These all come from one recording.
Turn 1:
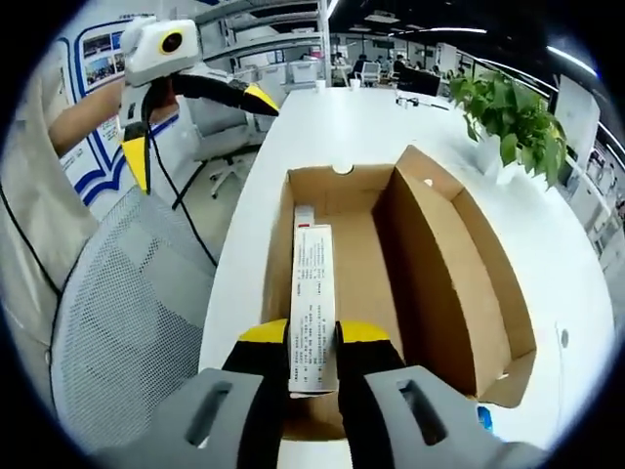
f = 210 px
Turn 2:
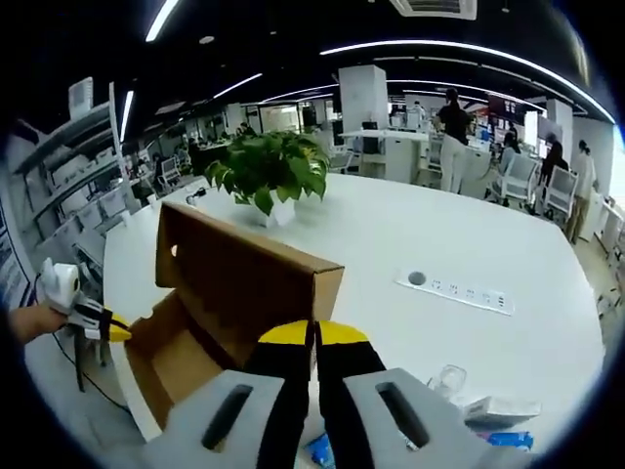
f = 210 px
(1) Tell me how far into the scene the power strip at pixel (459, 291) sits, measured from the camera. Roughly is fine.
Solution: ~332 mm
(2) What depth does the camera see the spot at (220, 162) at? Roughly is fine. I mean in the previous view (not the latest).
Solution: ~2074 mm
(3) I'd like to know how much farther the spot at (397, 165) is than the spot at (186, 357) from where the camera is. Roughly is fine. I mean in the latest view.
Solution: ~2467 mm
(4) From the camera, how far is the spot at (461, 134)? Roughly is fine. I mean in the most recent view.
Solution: ~1737 mm
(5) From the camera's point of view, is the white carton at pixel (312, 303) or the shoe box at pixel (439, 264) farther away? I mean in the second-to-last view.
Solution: the shoe box
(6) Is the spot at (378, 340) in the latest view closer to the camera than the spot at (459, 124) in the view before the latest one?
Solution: yes
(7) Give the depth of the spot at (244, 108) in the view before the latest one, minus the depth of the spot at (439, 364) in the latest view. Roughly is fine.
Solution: -33 mm
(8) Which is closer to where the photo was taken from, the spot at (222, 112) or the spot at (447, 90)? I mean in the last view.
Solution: the spot at (447, 90)
